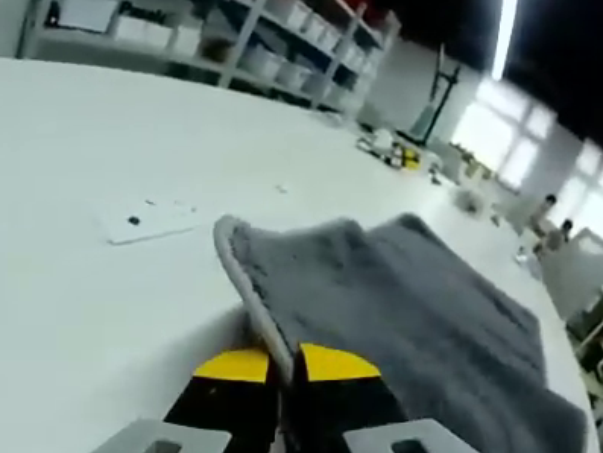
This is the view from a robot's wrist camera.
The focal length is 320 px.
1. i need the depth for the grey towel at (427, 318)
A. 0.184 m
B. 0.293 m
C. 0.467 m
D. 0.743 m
B
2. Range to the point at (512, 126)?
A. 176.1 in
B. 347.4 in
A
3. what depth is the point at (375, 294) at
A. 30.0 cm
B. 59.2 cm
A
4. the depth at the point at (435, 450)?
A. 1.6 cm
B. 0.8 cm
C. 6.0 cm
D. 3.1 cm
C
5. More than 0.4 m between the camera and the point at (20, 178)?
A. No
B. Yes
A
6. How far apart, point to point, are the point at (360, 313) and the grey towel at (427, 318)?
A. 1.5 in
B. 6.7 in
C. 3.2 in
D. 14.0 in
C
